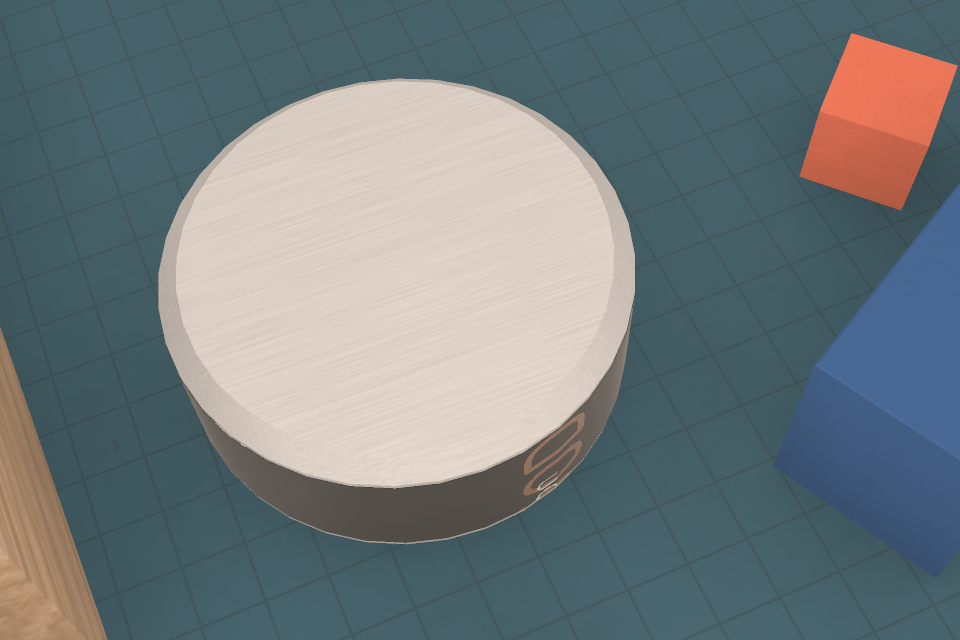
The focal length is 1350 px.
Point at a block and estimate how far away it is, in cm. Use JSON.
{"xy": [877, 121], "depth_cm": 26.5}
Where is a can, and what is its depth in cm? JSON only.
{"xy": [400, 308], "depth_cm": 23.2}
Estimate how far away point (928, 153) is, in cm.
28.8
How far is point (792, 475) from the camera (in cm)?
25.0
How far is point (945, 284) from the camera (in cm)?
22.4
